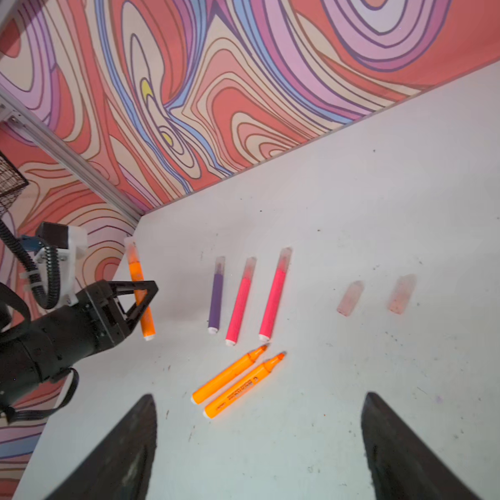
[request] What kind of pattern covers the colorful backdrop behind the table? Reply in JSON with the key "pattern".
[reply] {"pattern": "wavy swirls"}
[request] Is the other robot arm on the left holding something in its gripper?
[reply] Yes, it is.
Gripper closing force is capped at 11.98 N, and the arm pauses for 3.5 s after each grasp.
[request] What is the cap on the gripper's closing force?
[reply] The gripper's closing force is capped at 11.98 N.
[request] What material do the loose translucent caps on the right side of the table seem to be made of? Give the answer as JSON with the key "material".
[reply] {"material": "plastic"}
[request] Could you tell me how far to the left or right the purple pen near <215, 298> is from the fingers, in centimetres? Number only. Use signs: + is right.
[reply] -5.9
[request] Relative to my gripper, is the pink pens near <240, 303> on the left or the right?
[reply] left
